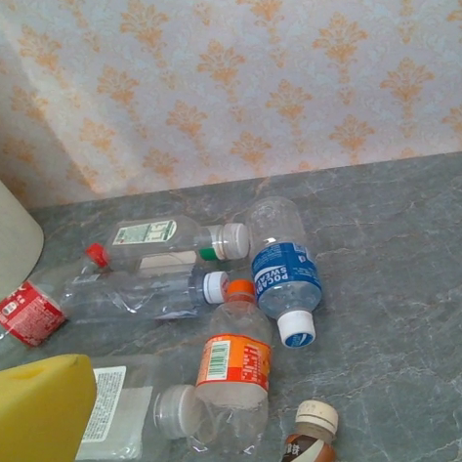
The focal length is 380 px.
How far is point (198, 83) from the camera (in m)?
0.476
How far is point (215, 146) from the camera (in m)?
0.541
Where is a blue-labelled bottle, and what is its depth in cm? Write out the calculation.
Position in the image: (288, 287)
Edge pixels: (253, 278), (315, 266)
Size in pixels = √((315 − 253)² + (278 − 266)²) = 63 px
Real size ≈ 5.8 cm
Distance = focal length × real size ÷ size in pixels = 380 × 5.8 ÷ 63 = 35.0 cm
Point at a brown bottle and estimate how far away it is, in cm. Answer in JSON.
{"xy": [308, 446], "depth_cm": 26.6}
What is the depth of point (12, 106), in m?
0.526
